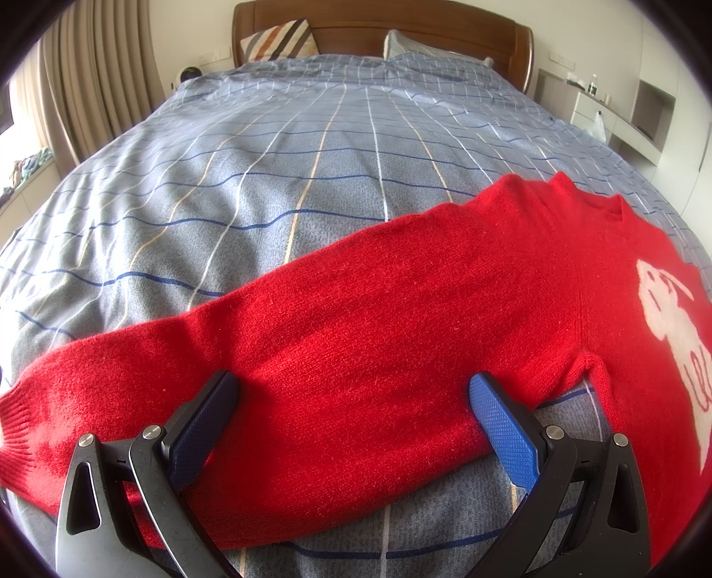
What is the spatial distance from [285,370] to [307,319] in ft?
0.067

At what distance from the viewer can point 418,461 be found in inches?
2.77

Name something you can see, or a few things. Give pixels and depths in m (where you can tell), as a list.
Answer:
- wooden headboard [423, 26]
- grey-blue checked cover [311, 169]: 0.186 m
- small red knit sweater [400, 311]: 0.105 m

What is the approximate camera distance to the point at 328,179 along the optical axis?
0.573 feet

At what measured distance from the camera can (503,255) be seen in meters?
0.129

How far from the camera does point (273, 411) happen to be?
0.275ft

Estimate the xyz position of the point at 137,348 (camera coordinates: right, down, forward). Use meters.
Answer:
(-0.085, 0.021, 0.083)

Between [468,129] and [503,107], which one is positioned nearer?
[468,129]

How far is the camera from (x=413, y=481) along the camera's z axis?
0.067 metres

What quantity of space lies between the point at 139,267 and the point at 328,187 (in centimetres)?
12.5

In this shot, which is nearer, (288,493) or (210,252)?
(288,493)

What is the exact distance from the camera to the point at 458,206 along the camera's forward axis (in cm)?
15.1

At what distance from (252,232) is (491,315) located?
12.9 centimetres

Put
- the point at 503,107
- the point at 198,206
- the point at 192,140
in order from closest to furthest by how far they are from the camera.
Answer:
the point at 198,206
the point at 192,140
the point at 503,107

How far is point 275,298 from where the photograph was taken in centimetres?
10.3

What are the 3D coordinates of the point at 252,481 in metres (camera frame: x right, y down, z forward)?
(-0.029, 0.055, 0.064)

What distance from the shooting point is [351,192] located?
0.536ft

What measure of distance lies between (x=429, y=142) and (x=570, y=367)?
0.242 meters
